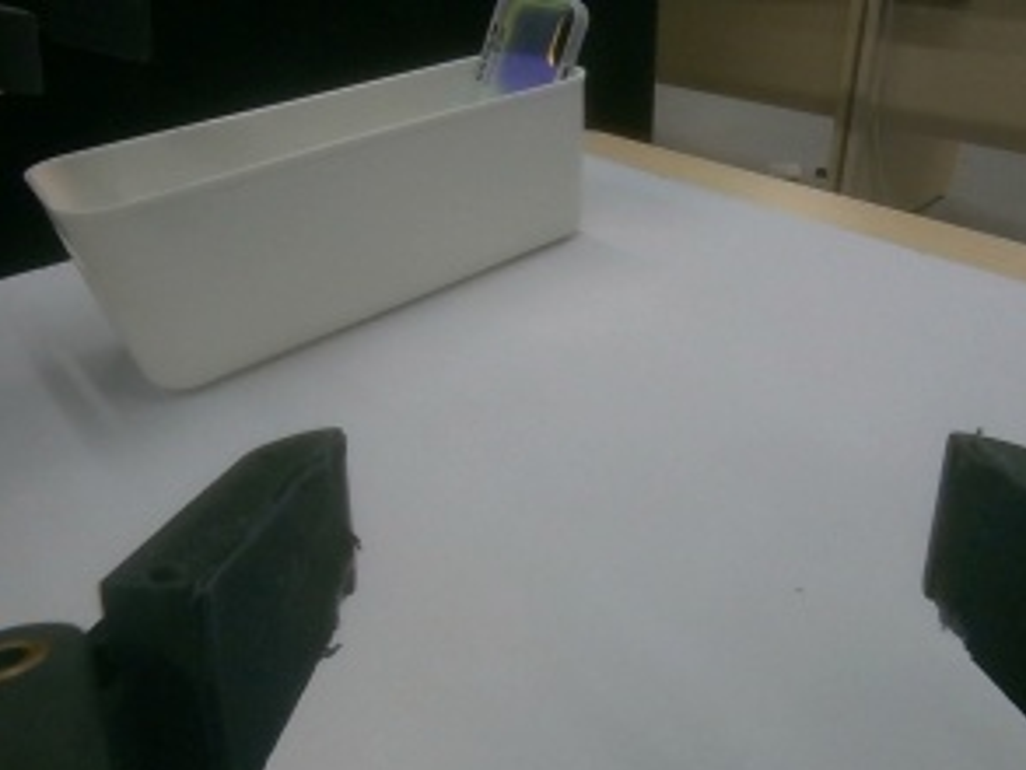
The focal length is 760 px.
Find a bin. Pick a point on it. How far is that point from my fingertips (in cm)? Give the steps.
Where the fingertips would meet: at (629, 464), depth ≈ 11.2 cm
Bin: at (337, 211), depth ≈ 35.4 cm
Ahead = object depth − fingertip depth = 35.4 − 11.2 = 24.2 cm
Right of the fingertips ≈ -11.7 cm
Down from the fingertips ≈ -10.3 cm
Distance = √(ahead² + right² + down²) = √(24.2² + (-11.7)² + (-10.3)²) = 28.8 cm
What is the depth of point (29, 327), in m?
0.41
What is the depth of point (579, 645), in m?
0.23
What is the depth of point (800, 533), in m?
0.26
